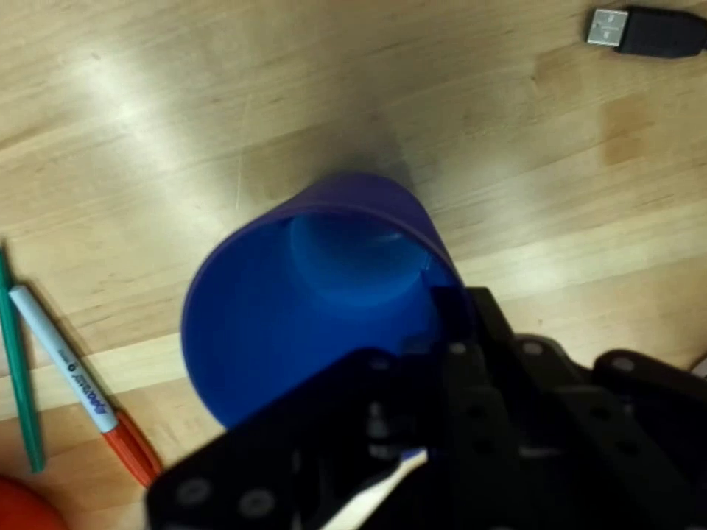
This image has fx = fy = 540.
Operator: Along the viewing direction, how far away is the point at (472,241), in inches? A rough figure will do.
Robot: ~10 inches
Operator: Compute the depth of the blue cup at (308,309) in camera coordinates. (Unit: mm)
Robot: ~220 millimetres
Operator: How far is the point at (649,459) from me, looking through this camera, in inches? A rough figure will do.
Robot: ~3 inches
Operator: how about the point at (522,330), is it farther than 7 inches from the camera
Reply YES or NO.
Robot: YES
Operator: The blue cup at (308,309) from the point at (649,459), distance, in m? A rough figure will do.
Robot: ~0.15 metres
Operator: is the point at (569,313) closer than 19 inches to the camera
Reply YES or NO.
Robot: YES
